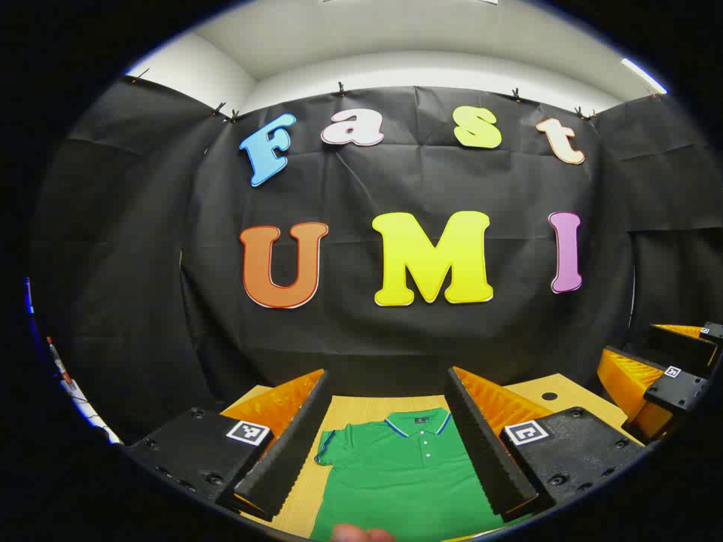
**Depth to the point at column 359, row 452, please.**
Approx. 0.367 metres.

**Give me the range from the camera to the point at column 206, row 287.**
Approx. 0.725 metres.

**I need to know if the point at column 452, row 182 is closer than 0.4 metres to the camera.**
No.

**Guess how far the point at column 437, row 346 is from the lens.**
Approx. 0.617 metres.

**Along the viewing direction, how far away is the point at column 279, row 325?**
Approx. 0.697 metres.

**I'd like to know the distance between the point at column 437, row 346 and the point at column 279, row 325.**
Approx. 0.474 metres.

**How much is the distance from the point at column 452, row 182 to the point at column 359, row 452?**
Approx. 0.858 metres.

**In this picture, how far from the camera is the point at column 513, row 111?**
Approx. 0.651 metres.

